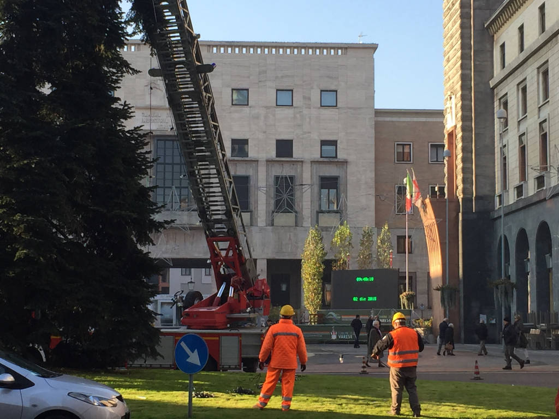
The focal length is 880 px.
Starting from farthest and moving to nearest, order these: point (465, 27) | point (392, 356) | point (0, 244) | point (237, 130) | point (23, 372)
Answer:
point (237, 130) → point (465, 27) → point (0, 244) → point (392, 356) → point (23, 372)

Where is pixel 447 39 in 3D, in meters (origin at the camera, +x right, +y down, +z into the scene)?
(10.44, -10.54, 54.34)

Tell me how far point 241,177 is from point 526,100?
96.9ft

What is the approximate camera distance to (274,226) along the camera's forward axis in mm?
70938

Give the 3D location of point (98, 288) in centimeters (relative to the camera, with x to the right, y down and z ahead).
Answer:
(-421, 184, 2041)

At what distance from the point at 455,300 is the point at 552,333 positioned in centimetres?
1039

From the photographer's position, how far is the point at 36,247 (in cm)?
1909

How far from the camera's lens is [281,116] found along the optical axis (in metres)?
71.9

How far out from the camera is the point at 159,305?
69125 millimetres

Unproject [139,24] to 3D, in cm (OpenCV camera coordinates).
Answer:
(-378, -498, 2364)

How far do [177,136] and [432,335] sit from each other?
29949 mm

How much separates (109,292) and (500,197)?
3283 centimetres

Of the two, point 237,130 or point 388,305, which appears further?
point 237,130

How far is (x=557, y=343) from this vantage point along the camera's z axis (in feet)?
131

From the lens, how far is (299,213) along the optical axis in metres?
71.4

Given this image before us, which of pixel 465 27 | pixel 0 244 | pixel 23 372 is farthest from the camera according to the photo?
pixel 465 27

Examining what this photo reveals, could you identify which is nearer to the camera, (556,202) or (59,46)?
(59,46)

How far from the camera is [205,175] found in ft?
86.9

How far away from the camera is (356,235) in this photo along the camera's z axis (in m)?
71.7

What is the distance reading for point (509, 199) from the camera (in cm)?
4891

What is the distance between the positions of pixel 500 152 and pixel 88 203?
3069 cm

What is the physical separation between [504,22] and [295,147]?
2566 centimetres

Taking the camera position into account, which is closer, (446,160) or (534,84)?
(534,84)
